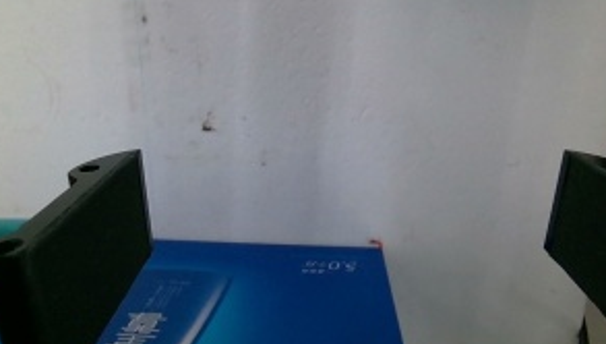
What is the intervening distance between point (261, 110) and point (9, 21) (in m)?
0.166

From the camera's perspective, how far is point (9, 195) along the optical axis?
31.0 cm

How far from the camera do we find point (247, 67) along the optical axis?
27.7 cm

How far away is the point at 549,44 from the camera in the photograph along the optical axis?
26.4 centimetres

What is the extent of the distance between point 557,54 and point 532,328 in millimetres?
188

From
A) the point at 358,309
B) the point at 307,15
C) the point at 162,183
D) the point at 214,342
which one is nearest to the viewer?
the point at 214,342

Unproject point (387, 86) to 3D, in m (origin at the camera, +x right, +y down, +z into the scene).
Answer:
(0.052, -0.053, 0.275)

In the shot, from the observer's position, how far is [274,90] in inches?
11.02

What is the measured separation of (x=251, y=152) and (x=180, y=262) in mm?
81

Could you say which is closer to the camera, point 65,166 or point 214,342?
point 214,342

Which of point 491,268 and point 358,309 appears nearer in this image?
point 358,309

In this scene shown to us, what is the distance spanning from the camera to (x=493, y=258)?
303 mm

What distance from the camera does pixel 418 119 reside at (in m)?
0.280

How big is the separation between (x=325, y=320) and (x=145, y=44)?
0.194 metres

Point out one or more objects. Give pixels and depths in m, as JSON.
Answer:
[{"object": "box", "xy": [271, 326], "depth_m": 0.218}]

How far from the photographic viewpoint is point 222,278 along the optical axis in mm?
260

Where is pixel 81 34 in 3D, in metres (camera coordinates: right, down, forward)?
(-0.137, -0.086, 0.277)

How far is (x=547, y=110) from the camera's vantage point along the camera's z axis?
0.274 metres
